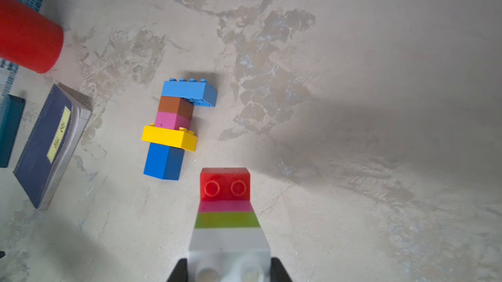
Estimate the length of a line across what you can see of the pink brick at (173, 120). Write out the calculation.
Actual size ~ 4.4 cm
Edge pixels: (155, 118), (190, 123)
Apparent size = sqrt((190 - 155)**2 + (123 - 118)**2) = 35 px
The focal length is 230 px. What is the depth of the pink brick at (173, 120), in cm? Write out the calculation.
Depth = focal length * actual size / apparent size = 230 * 4.4 / 35 = 28.9 cm
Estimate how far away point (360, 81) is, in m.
0.23
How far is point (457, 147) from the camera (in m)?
0.19
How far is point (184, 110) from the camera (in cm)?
29.5
